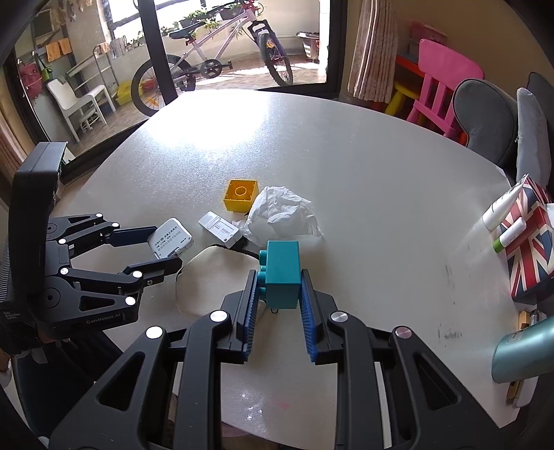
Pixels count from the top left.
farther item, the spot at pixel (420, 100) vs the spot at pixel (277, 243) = the spot at pixel (420, 100)
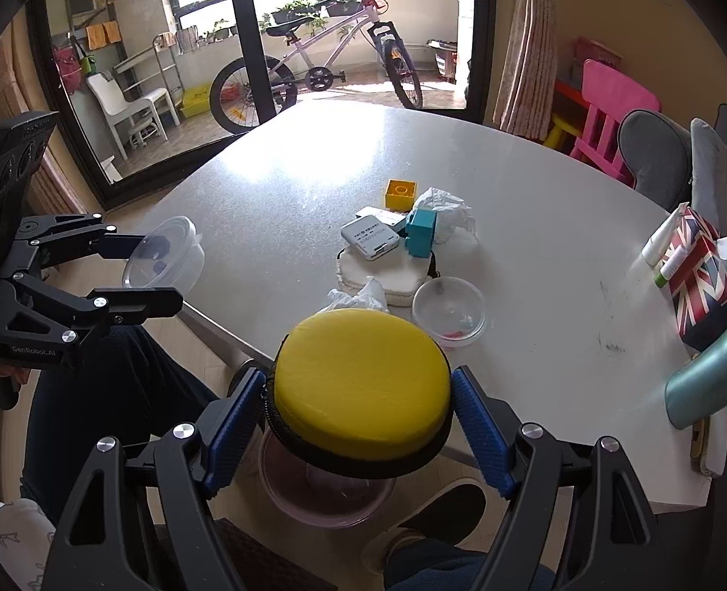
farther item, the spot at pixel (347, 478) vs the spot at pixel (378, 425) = the spot at pixel (347, 478)
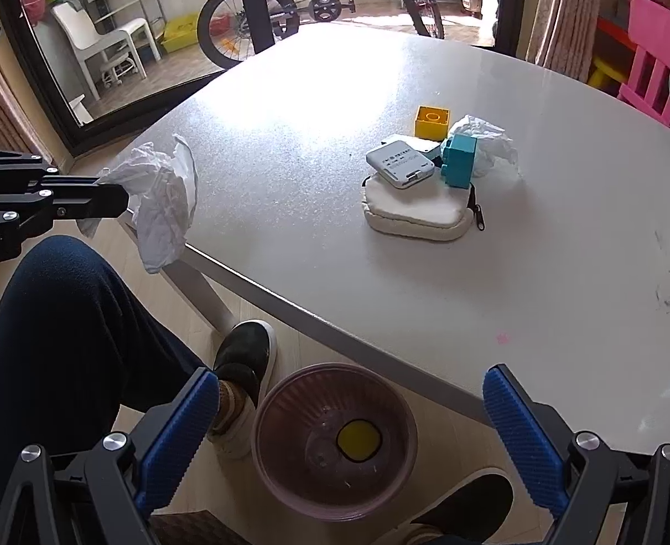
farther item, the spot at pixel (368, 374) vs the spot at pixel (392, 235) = the spot at pixel (368, 374)
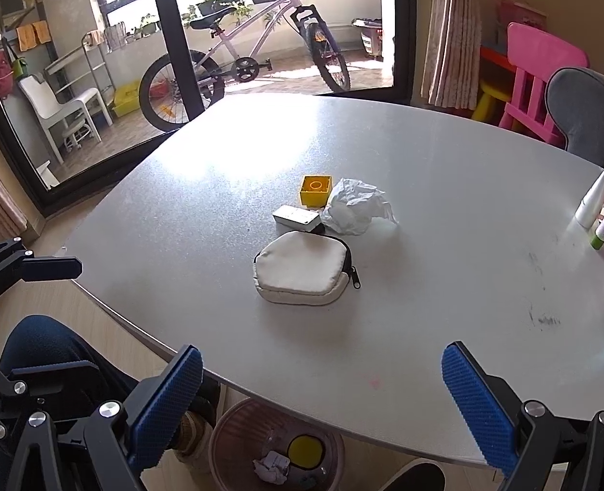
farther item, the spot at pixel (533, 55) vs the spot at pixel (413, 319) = the spot at pixel (533, 55)
